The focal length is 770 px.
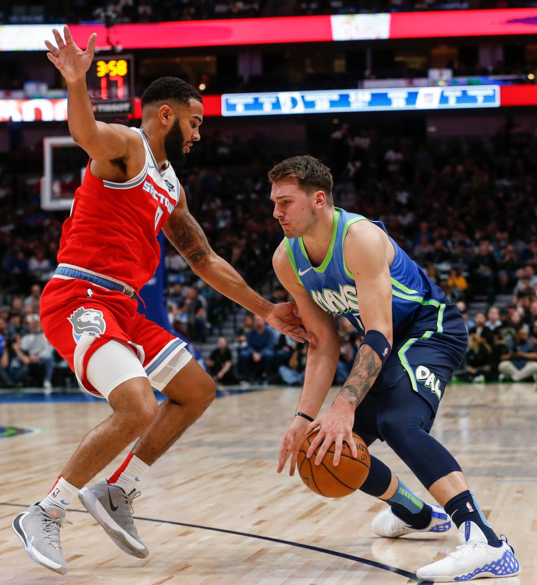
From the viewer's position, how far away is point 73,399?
12.3 metres

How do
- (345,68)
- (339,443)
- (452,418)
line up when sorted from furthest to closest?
(345,68) > (452,418) > (339,443)

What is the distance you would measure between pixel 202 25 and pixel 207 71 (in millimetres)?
4239

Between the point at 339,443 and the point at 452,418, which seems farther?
the point at 452,418

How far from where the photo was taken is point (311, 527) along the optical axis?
4148 millimetres

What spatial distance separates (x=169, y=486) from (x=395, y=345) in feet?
7.87

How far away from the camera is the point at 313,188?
352 centimetres

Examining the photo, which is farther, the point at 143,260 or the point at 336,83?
the point at 336,83

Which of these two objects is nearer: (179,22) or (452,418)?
(452,418)

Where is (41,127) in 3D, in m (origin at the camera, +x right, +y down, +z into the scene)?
(-7.41, -5.40, 25.08)

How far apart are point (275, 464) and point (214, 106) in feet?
52.8

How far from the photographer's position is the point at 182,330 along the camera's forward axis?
46.2ft

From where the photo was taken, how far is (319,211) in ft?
11.6

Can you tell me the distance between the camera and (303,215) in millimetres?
3496

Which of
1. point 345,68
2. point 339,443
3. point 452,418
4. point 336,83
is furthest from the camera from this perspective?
point 345,68

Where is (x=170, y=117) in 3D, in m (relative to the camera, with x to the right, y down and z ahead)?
(-0.48, -0.86, 3.77)

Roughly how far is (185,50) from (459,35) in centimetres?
897

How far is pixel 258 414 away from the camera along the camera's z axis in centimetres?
975

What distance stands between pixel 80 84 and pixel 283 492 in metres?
3.06

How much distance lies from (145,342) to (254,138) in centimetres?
2081

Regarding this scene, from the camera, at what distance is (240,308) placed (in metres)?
17.9

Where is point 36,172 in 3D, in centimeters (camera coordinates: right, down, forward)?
(-722, -375, 2392)

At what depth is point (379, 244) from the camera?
3.44 meters
